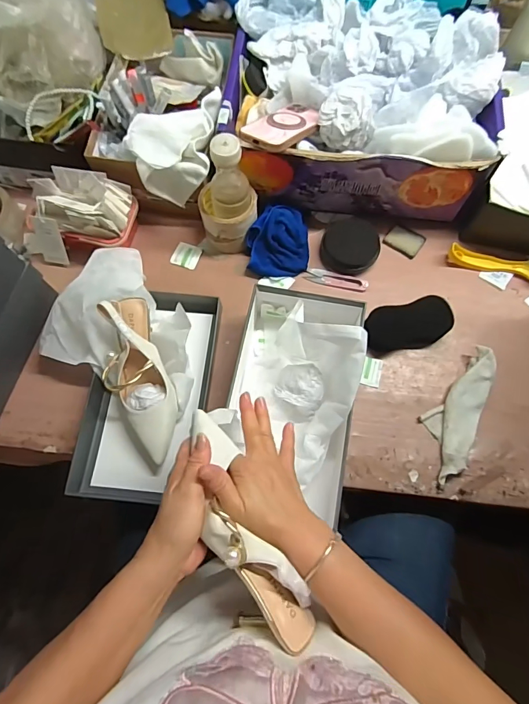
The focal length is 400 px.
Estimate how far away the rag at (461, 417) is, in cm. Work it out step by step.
Opposite edges: (483, 346), (439, 489)
Physical size across the line of sight ≈ 21.2 cm
Apparent size = √((483 - 439)² + (489 - 346)²) = 150 px
Depth = focal length · physical size / apparent size = 400 · 21.2 / 150 = 56.5 cm
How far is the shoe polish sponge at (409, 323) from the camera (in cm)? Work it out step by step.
Opposite edges: (367, 336), (454, 316)
Physical size across the line of sight ≈ 13.6 cm
Apparent size = √((454 - 367)² + (336 - 316)²) = 89 px
Depth = focal length · physical size / apparent size = 400 · 13.6 / 89 = 61.1 cm
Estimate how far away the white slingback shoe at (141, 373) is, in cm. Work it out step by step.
Opposite edges: (106, 300), (160, 465)
Physical size across the line of sight ≈ 24.0 cm
Apparent size = √((160 - 106)² + (465 - 300)²) = 174 px
Depth = focal length · physical size / apparent size = 400 · 24.0 / 174 = 55.2 cm
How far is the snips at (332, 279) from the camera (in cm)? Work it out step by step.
Opposite edges: (304, 273), (367, 288)
Physical size across the line of sight ≈ 10.6 cm
Apparent size = √((367 - 304)² + (288 - 273)²) = 65 px
Depth = focal length · physical size / apparent size = 400 · 10.6 / 65 = 65.2 cm
